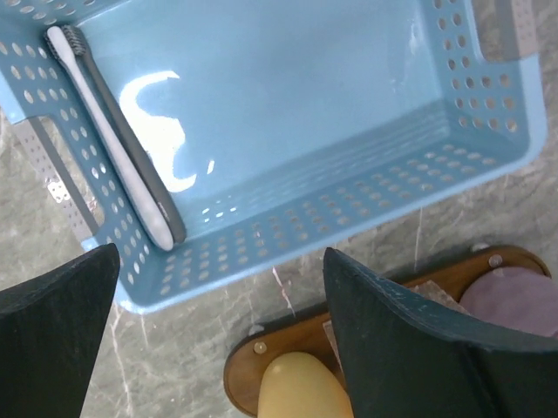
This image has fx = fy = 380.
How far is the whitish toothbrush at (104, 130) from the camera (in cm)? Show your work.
Physical size ≈ 18.2 cm
Endpoints: (49, 29), (169, 249)
Size in pixels = sqrt((169 - 49)^2 + (249 - 29)^2) = 251 px
Depth = focal length * physical size / size in pixels = 380 * 18.2 / 251 = 27.6 cm
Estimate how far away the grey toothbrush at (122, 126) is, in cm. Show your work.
Physical size ≈ 18.1 cm
Endpoints: (68, 25), (184, 240)
Size in pixels = sqrt((184 - 68)^2 + (240 - 25)^2) = 244 px
Depth = focal length * physical size / size in pixels = 380 * 18.1 / 244 = 28.2 cm
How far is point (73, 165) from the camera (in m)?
0.300
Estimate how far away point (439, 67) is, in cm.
28.5
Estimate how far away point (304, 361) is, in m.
0.319
